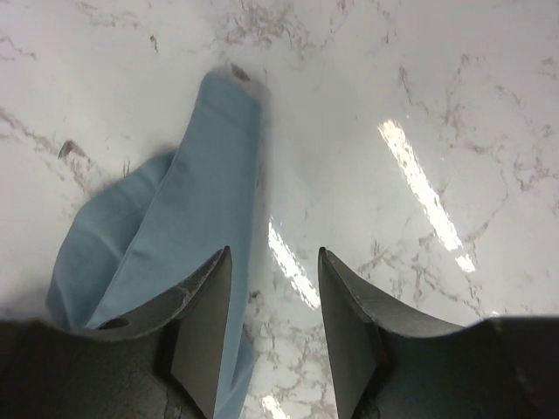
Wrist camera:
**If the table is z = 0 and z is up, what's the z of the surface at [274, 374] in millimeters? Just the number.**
0

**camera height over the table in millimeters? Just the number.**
207

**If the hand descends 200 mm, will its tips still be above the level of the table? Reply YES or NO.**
NO

